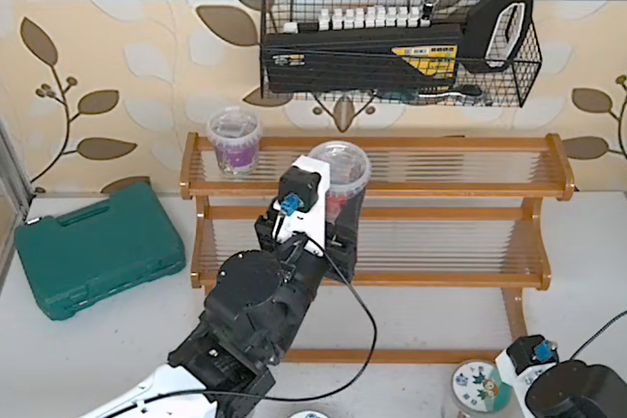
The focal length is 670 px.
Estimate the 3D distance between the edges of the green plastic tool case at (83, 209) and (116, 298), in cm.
18.9
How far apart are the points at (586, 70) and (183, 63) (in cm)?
63.7
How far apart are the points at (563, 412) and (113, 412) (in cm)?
34.0
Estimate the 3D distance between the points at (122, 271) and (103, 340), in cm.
11.3
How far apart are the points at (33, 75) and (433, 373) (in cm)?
78.4
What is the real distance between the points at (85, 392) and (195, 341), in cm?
11.5
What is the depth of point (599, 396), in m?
0.480
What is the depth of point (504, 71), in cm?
94.6
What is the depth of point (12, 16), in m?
0.996
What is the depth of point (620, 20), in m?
0.986
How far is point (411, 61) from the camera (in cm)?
84.3
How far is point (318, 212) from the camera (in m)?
0.606
